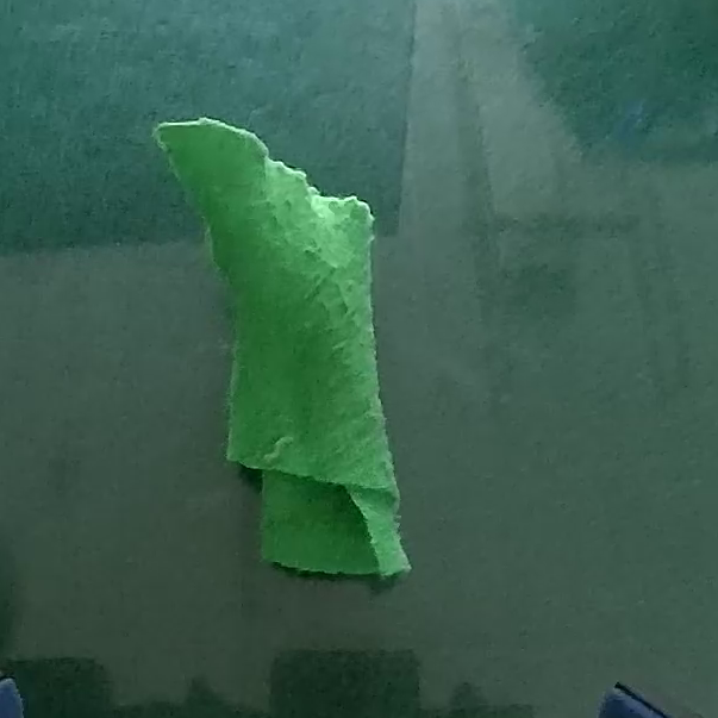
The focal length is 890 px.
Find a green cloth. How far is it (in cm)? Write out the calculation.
Pixel: (307, 345)
Endpoints: (255, 135), (353, 576)
Size in pixels = √((353 - 255)² + (576 - 135)²) = 452 px
Real size ≈ 12.5 cm
Distance from the camera = focal length × real size / size in pixels = 890 × 12.5 / 452 = 24.6 cm
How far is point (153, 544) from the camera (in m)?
0.258
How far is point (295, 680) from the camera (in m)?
0.247
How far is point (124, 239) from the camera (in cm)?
28.1
